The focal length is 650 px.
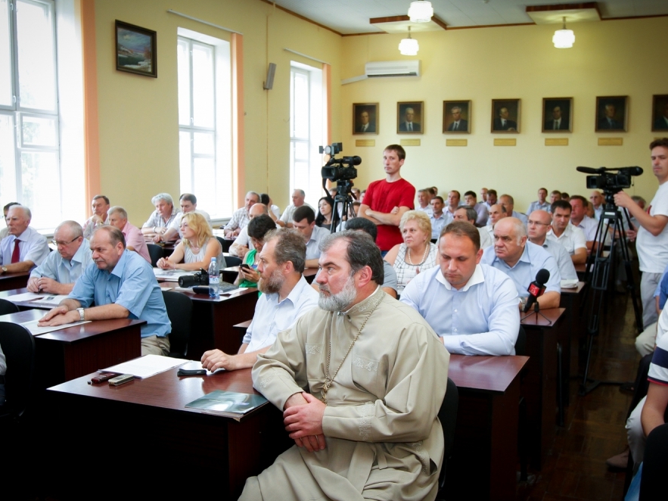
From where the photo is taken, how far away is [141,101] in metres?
9.09

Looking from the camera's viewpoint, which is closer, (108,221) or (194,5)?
(108,221)

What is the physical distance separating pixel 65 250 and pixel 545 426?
3.48m

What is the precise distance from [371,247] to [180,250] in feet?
13.0

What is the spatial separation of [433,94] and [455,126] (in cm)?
82

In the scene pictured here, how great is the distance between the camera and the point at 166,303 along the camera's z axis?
4.29 metres

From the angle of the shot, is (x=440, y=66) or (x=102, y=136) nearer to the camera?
(x=102, y=136)

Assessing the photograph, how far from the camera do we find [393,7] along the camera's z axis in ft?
38.3

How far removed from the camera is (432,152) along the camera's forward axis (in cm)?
1377

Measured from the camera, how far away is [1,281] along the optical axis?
575 centimetres

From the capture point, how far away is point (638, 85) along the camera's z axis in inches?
478

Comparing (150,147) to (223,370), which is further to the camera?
(150,147)

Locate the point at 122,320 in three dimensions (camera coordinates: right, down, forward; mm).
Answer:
(-1232, 407, 3779)

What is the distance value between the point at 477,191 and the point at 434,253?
30.1 ft

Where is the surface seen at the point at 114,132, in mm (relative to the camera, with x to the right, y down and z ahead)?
(-2938, -1586, 8700)

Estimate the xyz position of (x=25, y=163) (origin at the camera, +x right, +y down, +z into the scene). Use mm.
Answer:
(-3780, -1061, 7970)

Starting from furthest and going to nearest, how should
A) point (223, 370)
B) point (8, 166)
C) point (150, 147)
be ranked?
point (150, 147), point (8, 166), point (223, 370)

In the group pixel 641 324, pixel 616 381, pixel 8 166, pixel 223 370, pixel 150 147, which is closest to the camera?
pixel 223 370

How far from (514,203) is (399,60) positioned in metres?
3.88

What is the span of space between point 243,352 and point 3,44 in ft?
20.3

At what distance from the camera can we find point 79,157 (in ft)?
27.4

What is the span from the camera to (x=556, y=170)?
12.9 metres

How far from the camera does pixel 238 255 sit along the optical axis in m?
6.97
